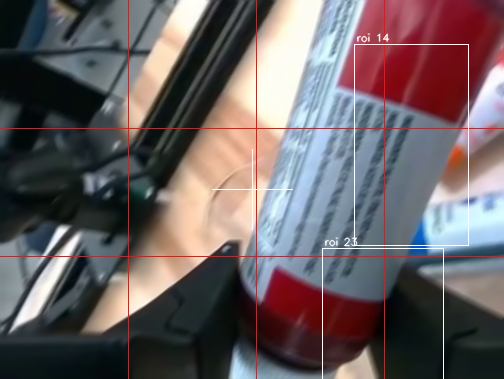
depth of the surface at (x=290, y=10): 13.3 inches
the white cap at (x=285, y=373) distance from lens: 3.3 inches
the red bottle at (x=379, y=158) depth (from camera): 2.7 inches
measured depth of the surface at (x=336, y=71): 2.7 inches
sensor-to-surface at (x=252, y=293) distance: 3.3 inches
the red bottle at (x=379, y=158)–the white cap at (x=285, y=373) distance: 2.0 inches
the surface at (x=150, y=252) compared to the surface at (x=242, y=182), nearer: the surface at (x=242, y=182)
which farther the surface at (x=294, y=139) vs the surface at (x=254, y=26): the surface at (x=254, y=26)
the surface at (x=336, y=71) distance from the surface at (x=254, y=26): 12.8 inches
